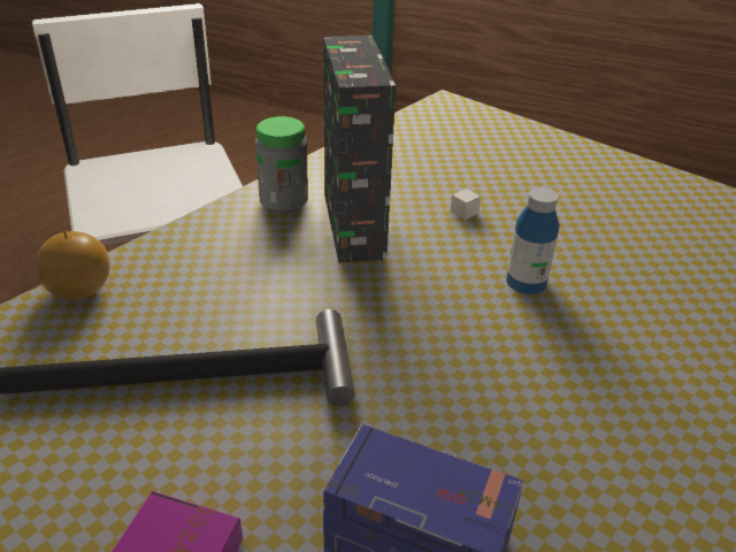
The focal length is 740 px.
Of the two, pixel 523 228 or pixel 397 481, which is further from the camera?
pixel 523 228

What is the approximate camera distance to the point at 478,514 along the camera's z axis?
505 millimetres

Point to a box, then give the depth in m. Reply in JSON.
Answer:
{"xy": [358, 146], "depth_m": 0.775}

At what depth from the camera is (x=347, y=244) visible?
0.848 meters

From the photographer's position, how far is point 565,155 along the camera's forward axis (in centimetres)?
109.4

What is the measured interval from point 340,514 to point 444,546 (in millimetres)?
77

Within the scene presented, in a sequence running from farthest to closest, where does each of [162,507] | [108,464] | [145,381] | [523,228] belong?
1. [523,228]
2. [145,381]
3. [108,464]
4. [162,507]

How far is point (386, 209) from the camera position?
0.828 meters

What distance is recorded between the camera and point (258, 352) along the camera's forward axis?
69.9 centimetres

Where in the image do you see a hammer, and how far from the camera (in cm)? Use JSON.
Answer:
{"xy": [198, 366], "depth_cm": 68.7}

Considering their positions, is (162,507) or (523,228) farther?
(523,228)

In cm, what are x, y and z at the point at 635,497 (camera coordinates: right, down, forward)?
(21.9, 18.2, 61.1)

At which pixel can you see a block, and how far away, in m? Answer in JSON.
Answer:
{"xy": [465, 204], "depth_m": 0.931}

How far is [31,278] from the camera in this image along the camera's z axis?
2.336m

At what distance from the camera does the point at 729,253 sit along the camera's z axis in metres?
0.900

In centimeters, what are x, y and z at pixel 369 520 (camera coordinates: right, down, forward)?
(0.1, 17.0, 51.3)

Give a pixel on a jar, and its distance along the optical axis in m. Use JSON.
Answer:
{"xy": [282, 163], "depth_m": 0.899}

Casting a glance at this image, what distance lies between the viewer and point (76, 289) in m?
0.760

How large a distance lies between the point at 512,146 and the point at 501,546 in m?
0.741

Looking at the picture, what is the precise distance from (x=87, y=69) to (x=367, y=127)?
1.384m

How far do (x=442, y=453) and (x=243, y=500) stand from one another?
6.74 inches
